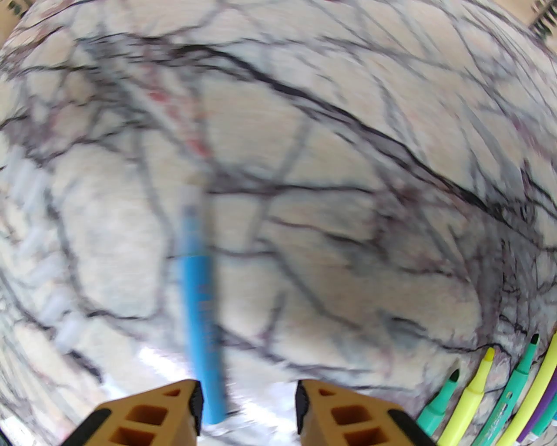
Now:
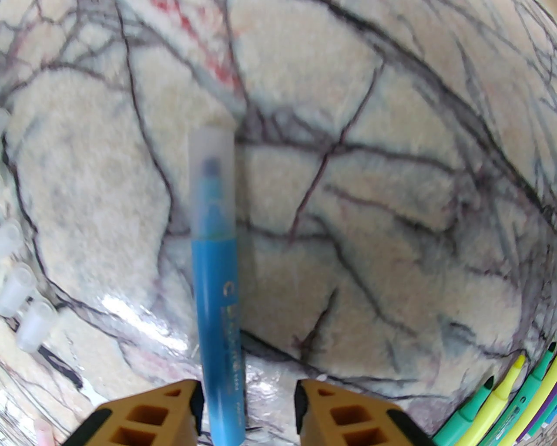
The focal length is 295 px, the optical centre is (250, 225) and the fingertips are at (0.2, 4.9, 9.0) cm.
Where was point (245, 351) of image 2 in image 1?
[221, 341]
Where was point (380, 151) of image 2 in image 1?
[308, 187]
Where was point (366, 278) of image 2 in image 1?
[305, 282]
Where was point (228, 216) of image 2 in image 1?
[201, 243]
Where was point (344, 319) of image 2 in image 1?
[292, 314]
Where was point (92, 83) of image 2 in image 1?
[114, 156]
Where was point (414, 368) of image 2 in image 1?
[364, 358]
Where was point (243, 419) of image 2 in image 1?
[222, 402]
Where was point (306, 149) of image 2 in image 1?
[253, 194]
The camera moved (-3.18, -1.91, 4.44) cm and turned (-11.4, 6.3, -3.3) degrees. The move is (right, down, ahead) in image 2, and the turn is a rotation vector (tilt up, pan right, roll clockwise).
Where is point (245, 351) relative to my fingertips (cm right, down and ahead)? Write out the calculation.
Same point in image 1: (221, 341)
Lens distortion: small
Corrected for the turn = (221, 341) rotated by (11.4, -6.3, 3.3) degrees = (185, 276)
Disparity in y = 276 - 351 = -75 px
Pixels from centre = 276 - 225 = 51 px
Depth = (focal length * move down - pixels from centre * move ahead) / disparity = (295 * (-1.91) - 51 * 4.44) / (-75) = (-563.45 - 226.44) / (-75) = -789.89 / (-75) = 10.5 cm
Right of the camera: about -0.2 cm
Down from the camera: about 4.8 cm
Offset = (right, down, depth) - fingertips = (-0.2, 4.8, 10.5) - (0.2, 4.9, 9.0) = (-0.4, -0.1, 1.5) cm
Between the fingers? maybe
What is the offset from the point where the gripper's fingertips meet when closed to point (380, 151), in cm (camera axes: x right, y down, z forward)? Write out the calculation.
Same point in image 1: (308, 187)
Lens distortion: too large to triangulate
Depth by eye: about 9.5 cm
Right of the camera: about 4.7 cm
Down from the camera: about -2.7 cm
Offset = (right, down, depth) - fingertips = (4.7, -2.7, 9.5) - (0.2, 4.9, 9.0) = (4.5, -7.6, 0.5) cm
Between the fingers? no
